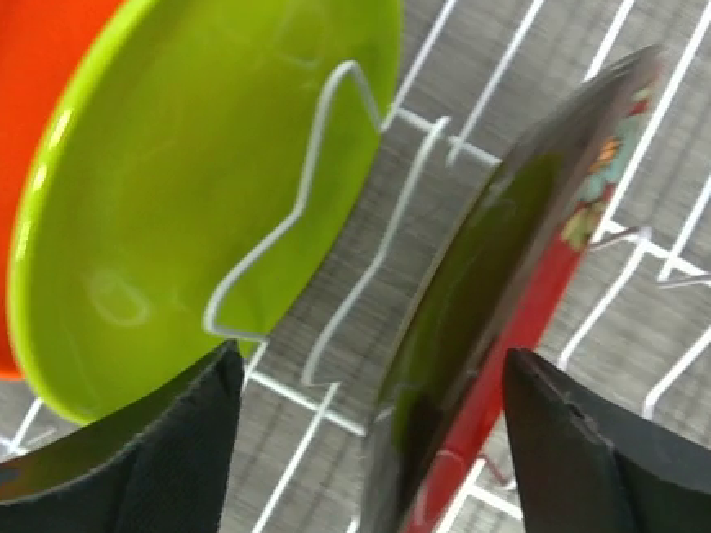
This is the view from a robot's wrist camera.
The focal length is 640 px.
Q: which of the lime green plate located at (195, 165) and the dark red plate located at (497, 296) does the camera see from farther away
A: The lime green plate
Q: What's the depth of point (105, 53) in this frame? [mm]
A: Around 110 mm
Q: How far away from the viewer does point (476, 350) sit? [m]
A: Around 0.107 m
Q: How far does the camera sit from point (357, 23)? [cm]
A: Around 18.1 cm
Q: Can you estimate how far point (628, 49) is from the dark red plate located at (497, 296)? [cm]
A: Around 19.7 cm
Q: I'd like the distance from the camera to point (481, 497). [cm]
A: Around 25.0 cm
